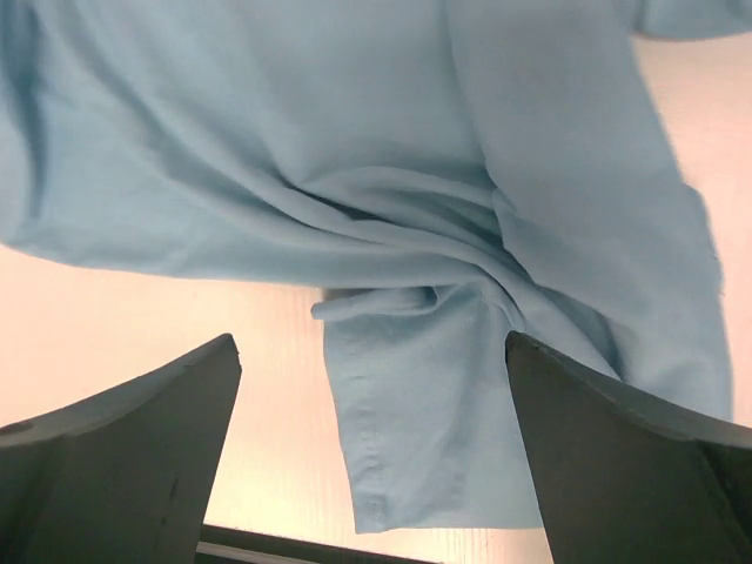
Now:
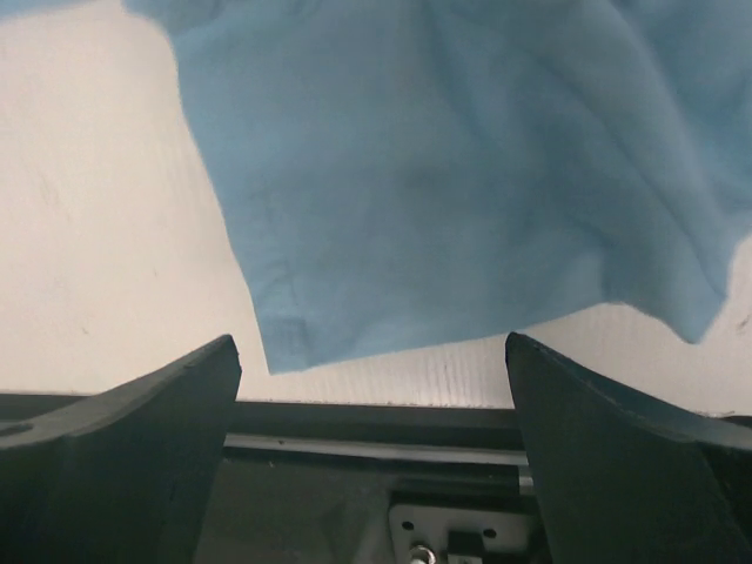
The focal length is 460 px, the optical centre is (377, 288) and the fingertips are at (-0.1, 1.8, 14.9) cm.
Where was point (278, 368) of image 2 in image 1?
[362, 529]
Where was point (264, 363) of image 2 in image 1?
[352, 524]
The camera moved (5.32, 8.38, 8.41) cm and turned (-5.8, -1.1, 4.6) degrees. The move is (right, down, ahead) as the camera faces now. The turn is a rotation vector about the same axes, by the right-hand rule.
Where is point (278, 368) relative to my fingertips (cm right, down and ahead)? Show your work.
In image 1: (362, 529)
Lens distortion: small
Corrected for the turn = (362, 529) rotated by (5.8, 1.1, -4.6) degrees = (388, 473)
Disparity in x = 388 - 278 = 110 px
Pixels from centre = 388 - 377 = 11 px
Depth = (focal length · move right - pixels from centre · move ahead) / disparity = (460 · 5.32 - 11 · 8.41) / 110 = (2447.2 - 92.51) / 110 = 2354.69 / 110 = 21.4 cm
Right of the camera = (x - centre x) · depth / focal length = (278 - 377) · 21.4 / 460 = -4.6 cm
Down from the camera = (y - centre y) · depth / focal length = (368 - 288) · 21.4 / 460 = 3.7 cm
From the fingertips = (right, down, depth) - fingertips = (-4.6, 3.7, 21.4) - (-0.1, 1.8, 14.9) = (-4.5, 1.9, 6.5) cm
Between the fingers? no
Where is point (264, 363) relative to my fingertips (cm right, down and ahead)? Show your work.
In image 1: (352, 524)
Lens distortion: small
Corrected for the turn = (352, 524) rotated by (5.8, 1.1, -4.6) degrees = (378, 469)
Disparity in x = 378 - 264 = 114 px
Pixels from centre = 378 - 377 = 1 px
Depth = (focal length · move right - pixels from centre · move ahead) / disparity = (460 · 5.32 - 1 · 8.41) / 114 = (2447.2 - 8.41) / 114 = 2438.79 / 114 = 21.4 cm
Right of the camera = (x - centre x) · depth / focal length = (264 - 377) · 21.4 / 460 = -5.3 cm
Down from the camera = (y - centre y) · depth / focal length = (363 - 288) · 21.4 / 460 = 3.5 cm
From the fingertips = (right, down, depth) - fingertips = (-5.3, 3.5, 21.4) - (-0.1, 1.8, 14.9) = (-5.2, 1.7, 6.5) cm
Between the fingers? no
